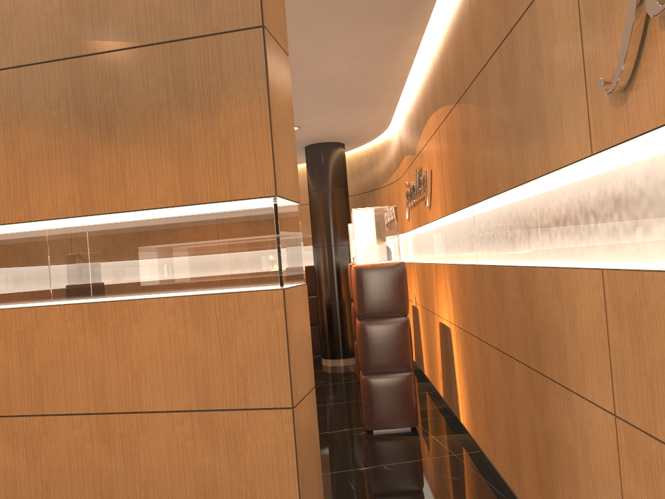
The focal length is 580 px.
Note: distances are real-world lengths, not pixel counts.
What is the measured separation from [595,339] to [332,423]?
12.3 feet

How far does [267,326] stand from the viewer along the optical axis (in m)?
2.51

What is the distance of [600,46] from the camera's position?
1911 millimetres

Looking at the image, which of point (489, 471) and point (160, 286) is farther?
point (489, 471)

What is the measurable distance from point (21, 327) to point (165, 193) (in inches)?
38.2

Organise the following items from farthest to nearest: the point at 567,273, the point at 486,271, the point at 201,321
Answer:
the point at 486,271, the point at 201,321, the point at 567,273

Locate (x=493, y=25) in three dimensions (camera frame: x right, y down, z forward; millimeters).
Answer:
(860, -1192, 3068)

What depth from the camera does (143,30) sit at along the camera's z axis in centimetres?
263

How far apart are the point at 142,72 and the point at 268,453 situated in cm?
180

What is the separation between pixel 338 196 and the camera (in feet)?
28.0

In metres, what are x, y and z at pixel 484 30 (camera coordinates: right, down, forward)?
(0.86, -1.23, 3.25)

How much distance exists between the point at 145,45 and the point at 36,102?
610 mm

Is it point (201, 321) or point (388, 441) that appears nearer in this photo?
point (201, 321)

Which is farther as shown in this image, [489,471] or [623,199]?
[489,471]

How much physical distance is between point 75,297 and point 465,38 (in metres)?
2.77

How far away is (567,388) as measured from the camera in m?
2.45

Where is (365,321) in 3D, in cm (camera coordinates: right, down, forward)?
(30, 64, 510)

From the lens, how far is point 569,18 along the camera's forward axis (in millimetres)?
2133

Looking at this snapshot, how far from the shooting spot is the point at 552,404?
8.66 feet

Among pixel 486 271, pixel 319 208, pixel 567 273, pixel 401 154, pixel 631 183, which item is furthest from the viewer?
pixel 319 208

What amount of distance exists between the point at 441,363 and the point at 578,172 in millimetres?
3788

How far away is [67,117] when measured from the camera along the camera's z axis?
2703 millimetres

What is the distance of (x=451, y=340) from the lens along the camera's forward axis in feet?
16.5
